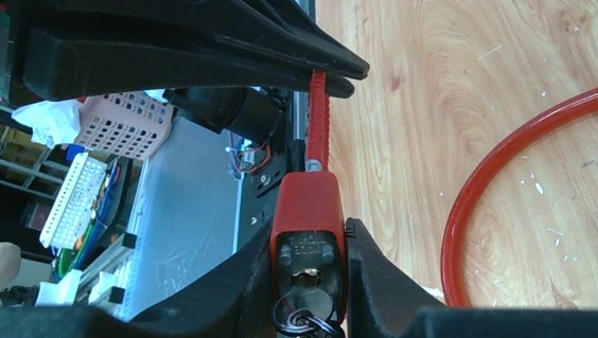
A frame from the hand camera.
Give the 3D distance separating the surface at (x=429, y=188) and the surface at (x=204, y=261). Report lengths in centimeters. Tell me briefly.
Looks like 38.2 cm.
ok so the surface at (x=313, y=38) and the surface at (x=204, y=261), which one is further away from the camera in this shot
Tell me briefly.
The surface at (x=204, y=261) is further away.
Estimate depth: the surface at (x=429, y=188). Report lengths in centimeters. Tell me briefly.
Approximately 36.0 cm.
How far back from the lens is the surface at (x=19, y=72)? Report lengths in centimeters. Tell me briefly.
14.3 cm or so.
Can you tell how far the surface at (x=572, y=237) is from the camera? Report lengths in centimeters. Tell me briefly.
Around 25.5 cm.
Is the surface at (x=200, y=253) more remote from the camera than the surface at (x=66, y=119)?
no
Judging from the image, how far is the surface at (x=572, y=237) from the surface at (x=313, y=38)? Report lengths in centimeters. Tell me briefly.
Around 19.2 cm, point to point.
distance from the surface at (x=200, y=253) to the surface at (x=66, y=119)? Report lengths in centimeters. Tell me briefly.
~42.3 cm
